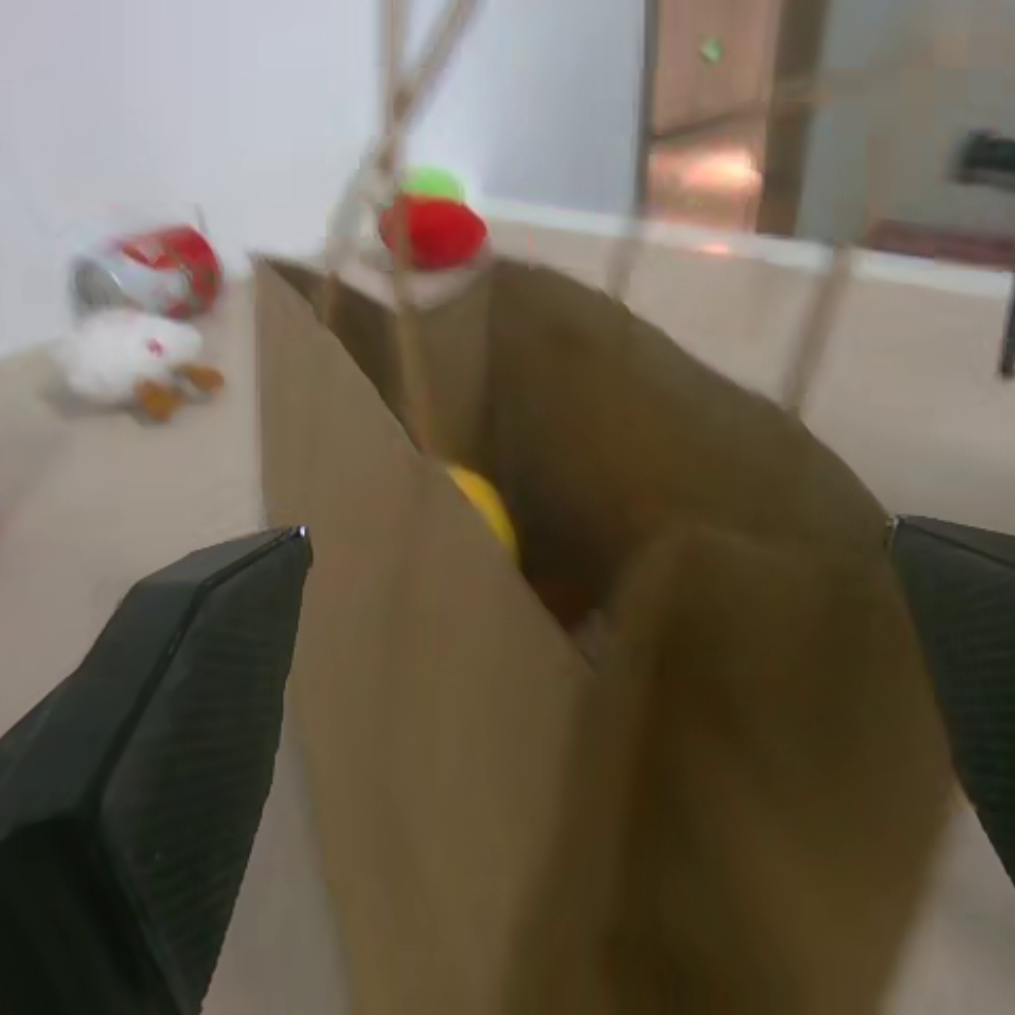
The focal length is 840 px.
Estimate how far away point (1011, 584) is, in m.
0.08
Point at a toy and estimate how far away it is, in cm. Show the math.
Pixel: (127, 358)
Endpoints: (129, 406), (155, 315)
Span in the image = sqrt((155 - 129)**2 + (406 - 315)**2) = 95 px
Actual span ~ 5.8 cm
Distance = focal length * actual span / span in the image = 840 * 5.8 / 95 = 51.3 cm
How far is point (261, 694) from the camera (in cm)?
7.9
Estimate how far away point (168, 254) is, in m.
0.61
